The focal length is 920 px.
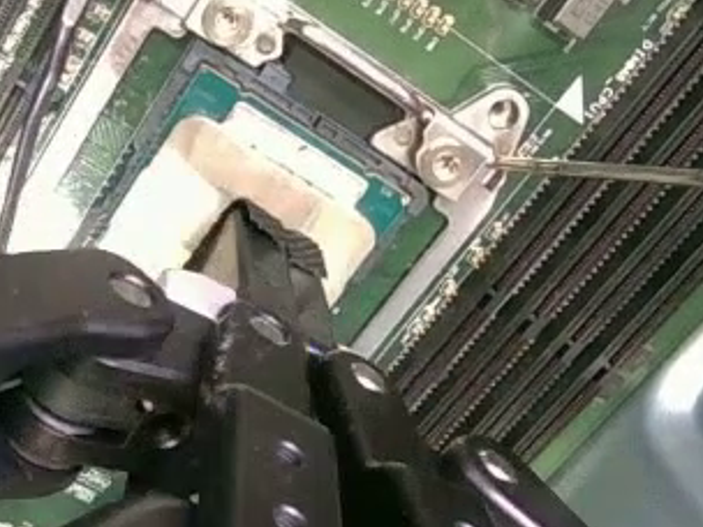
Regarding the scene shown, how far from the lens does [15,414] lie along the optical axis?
106mm

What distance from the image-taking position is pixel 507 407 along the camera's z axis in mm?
198

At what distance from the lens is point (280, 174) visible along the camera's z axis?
0.540 feet

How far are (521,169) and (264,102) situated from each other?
0.05 metres

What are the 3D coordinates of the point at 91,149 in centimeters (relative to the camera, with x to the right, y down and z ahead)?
(-4.7, -2.1, 16.2)

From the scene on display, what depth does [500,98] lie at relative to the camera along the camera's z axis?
0.17 metres

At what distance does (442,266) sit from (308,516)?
10.3 cm

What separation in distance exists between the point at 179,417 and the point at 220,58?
0.07 metres

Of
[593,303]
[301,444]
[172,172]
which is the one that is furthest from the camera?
[593,303]

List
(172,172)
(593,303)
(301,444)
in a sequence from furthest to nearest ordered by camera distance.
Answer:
(593,303) → (172,172) → (301,444)

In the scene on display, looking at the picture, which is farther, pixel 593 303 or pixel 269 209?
pixel 593 303

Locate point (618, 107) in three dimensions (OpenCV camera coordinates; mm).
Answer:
(47, -28, 178)

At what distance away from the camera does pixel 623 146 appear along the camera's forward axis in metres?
0.18

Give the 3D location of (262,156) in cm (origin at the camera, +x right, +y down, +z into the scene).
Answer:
(-1.6, -1.9, 16.3)

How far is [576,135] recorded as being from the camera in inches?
7.02

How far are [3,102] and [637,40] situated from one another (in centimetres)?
11.2

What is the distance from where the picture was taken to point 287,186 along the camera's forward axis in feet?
0.54

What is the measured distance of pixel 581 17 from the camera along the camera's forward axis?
16.3cm

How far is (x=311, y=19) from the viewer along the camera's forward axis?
0.528 ft

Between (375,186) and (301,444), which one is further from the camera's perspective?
(375,186)

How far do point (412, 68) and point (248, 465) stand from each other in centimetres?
9.9

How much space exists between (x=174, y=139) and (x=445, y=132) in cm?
4.8

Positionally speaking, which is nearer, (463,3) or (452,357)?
(463,3)
